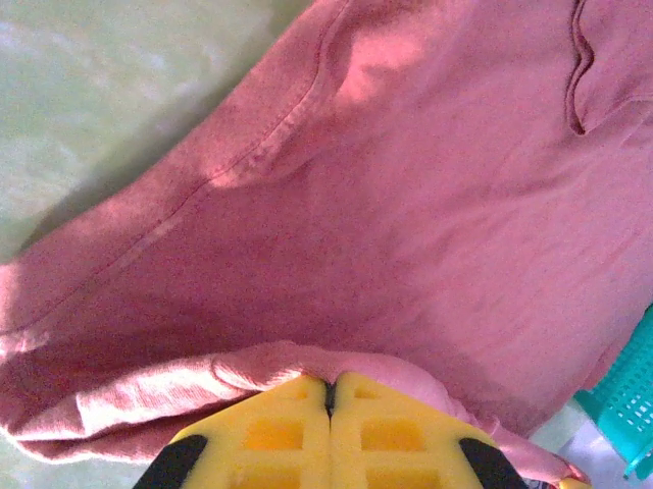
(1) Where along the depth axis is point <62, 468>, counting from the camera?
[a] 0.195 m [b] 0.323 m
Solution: a
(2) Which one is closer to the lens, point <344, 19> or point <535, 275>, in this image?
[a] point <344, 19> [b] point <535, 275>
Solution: a
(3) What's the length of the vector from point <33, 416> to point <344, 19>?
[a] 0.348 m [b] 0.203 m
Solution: b
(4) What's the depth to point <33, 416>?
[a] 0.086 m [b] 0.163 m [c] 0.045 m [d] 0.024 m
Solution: b
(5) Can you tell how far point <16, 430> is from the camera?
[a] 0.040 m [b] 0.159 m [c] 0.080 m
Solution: b
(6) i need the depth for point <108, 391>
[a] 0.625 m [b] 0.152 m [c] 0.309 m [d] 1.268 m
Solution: b
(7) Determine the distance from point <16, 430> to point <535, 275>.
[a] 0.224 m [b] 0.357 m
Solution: b
